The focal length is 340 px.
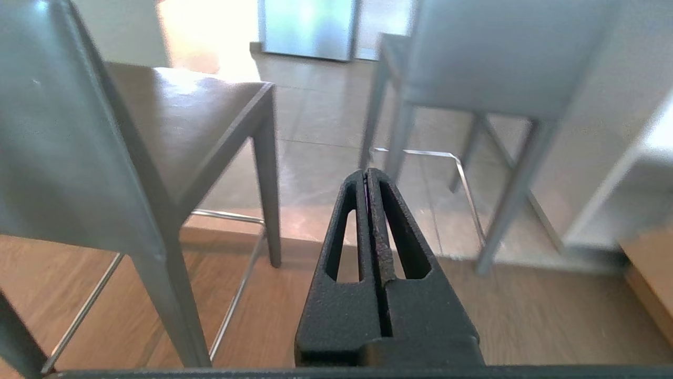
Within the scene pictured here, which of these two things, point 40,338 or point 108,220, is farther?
point 40,338

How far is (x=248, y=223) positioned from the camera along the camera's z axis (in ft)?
3.72

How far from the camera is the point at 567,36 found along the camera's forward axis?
24.52 inches

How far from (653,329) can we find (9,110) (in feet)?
4.62

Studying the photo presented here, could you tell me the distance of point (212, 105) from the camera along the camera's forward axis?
547 millimetres

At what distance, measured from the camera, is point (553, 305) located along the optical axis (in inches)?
38.87

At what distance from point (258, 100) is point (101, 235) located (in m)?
0.34

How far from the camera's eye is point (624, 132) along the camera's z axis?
0.85 metres

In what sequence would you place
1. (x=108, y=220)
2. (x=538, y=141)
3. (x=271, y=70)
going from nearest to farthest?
(x=108, y=220), (x=538, y=141), (x=271, y=70)

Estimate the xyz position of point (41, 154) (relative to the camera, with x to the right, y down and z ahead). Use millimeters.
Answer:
(-238, -30, 268)

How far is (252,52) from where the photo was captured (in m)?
2.41

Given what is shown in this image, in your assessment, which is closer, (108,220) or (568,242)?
(108,220)

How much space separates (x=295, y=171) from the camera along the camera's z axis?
1377 mm

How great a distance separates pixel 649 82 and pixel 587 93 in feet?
0.68

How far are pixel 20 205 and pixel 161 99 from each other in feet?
0.91

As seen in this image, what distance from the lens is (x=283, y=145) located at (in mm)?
1528

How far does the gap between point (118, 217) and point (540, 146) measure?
82.9 cm

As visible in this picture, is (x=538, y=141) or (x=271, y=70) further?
(x=271, y=70)

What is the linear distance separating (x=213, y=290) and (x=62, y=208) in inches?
26.59

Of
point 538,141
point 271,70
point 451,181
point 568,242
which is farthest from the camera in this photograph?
point 271,70

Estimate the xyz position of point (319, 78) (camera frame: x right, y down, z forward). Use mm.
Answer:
(-121, -721, 2153)

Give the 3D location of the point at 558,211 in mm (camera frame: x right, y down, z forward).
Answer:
(707, 61, 1084)

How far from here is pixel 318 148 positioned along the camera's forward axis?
60.08 inches
